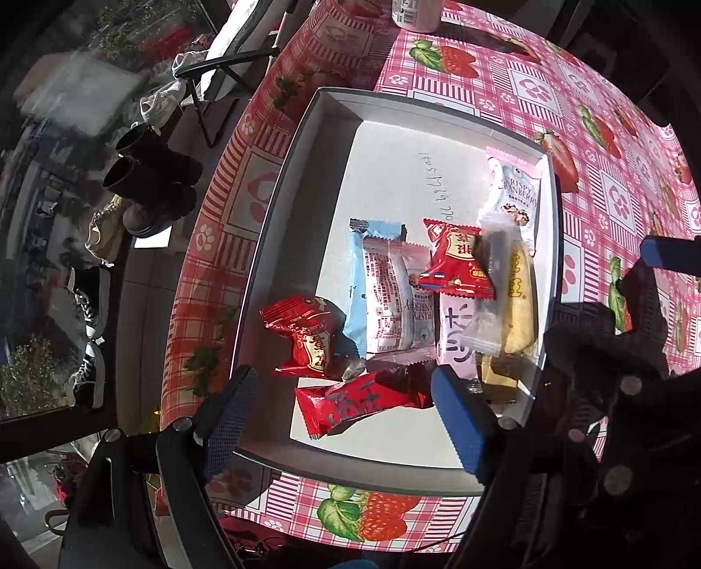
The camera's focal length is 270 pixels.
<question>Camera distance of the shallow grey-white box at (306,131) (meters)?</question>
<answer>The depth is 0.183 m.</answer>
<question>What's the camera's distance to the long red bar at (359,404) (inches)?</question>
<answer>About 6.7 in.</answer>
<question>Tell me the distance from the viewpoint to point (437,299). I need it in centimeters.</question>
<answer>Close to 17.7 cm.</answer>
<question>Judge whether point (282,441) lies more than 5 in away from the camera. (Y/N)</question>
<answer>Y</answer>
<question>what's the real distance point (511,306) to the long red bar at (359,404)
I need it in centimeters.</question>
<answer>roughly 12.3 cm</answer>
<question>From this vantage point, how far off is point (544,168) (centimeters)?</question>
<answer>That's 17.0 cm.</answer>
